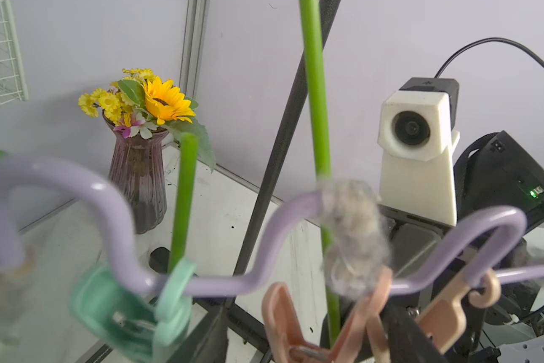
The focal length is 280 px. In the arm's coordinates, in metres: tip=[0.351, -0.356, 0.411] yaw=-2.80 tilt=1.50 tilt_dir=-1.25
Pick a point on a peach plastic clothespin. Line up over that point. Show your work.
Peach plastic clothespin: at (307, 351)
Spot straight below the gripper: (302, 338)
Error right in the image ≈ 0.002 m
Error up in the image ≈ -0.002 m
Image right, in the arm's axes = (cos(yaw), sin(yaw)) = (cos(-2.80), sin(-2.80)) = (-0.942, -0.335)
Image up, in the arm's axes = (-sin(yaw), cos(yaw)) = (0.335, -0.942)
Move = error right × image right + error up × image up = 0.002 × (-0.942, -0.335) + (-0.002) × (0.335, -0.942) = (-0.003, 0.001) m
Target = tip + move = (0.351, -0.356) + (-0.003, 0.001) = (0.348, -0.355) m
Distance to move = √((-0.003)² + 0.001²) = 0.003 m
Already lined up (within 0.02 m)? 0.003 < 0.02, so yes
